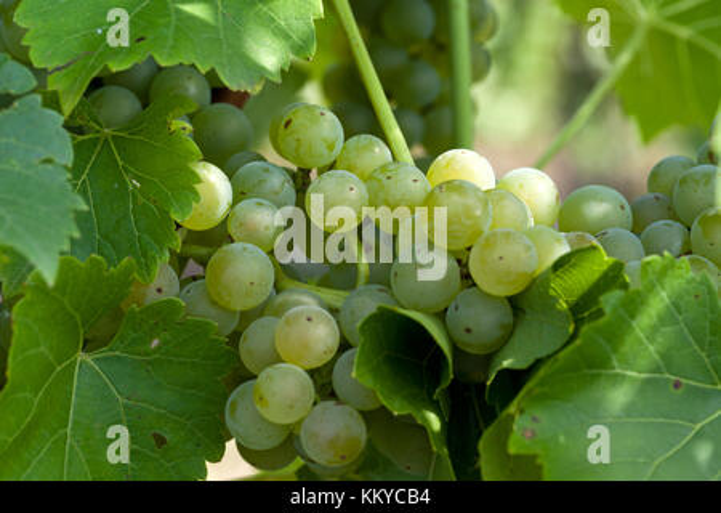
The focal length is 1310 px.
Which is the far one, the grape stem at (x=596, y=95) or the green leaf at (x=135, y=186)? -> The grape stem is more distant.
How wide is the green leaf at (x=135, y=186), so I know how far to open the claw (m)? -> I'd estimate 0.034 metres.
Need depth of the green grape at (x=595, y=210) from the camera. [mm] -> Looks like 271 millimetres.
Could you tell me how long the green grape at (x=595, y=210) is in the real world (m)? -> I'd say 0.015 metres.
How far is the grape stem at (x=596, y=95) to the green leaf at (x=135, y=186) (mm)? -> Straight line: 134 millimetres.
